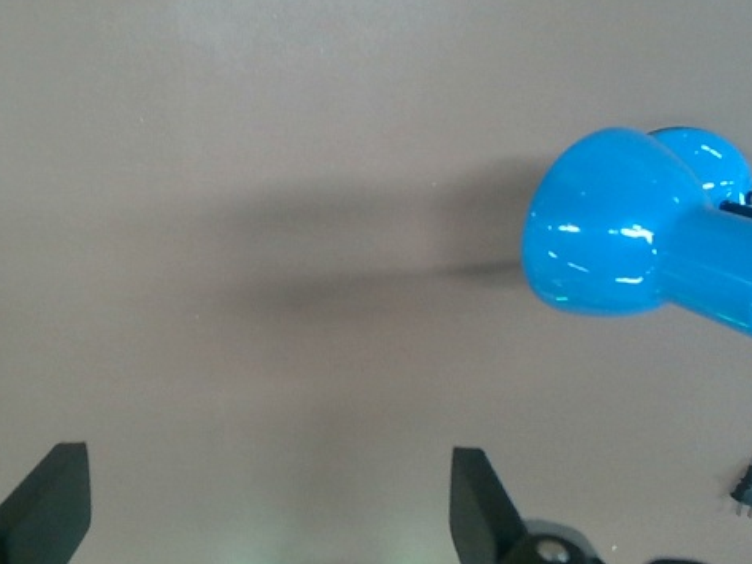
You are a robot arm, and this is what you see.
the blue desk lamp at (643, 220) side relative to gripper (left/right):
right
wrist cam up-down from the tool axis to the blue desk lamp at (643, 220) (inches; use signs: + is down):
-2.0
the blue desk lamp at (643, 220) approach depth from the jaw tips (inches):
6.0
